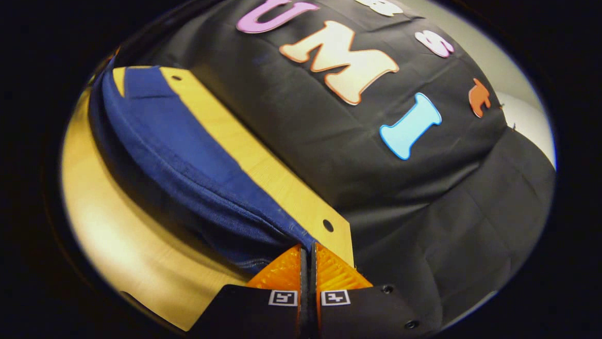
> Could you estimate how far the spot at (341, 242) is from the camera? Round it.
21 inches.
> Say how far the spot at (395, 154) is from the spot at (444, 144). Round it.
9 inches.
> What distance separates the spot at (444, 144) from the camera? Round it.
17 inches.
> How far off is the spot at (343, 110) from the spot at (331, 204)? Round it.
17 inches.
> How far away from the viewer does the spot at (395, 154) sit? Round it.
20 inches.
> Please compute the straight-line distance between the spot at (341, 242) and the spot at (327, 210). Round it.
6 inches.
